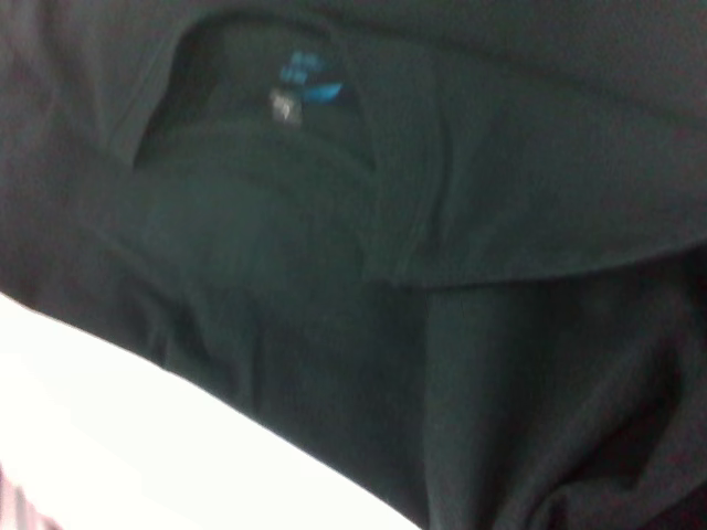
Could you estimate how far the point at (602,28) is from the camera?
The camera sees the point at (602,28) at a depth of 24.0 cm.
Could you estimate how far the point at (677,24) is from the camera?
The camera sees the point at (677,24) at a depth of 22.6 cm.
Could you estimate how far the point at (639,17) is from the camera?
The camera sees the point at (639,17) at a depth of 23.3 cm.
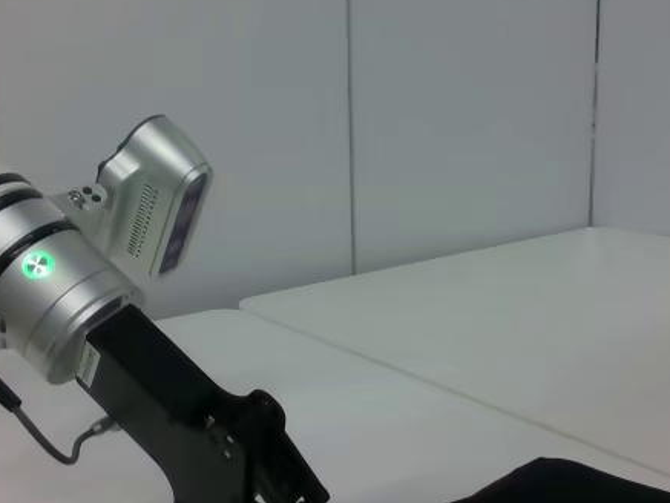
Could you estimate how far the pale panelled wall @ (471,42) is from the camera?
The camera sees the pale panelled wall @ (471,42) at a depth of 109.7 cm.
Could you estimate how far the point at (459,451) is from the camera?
The camera sees the point at (459,451) at a depth of 58.1 cm.
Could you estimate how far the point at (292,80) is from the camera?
The camera sees the point at (292,80) at a depth of 97.7 cm.
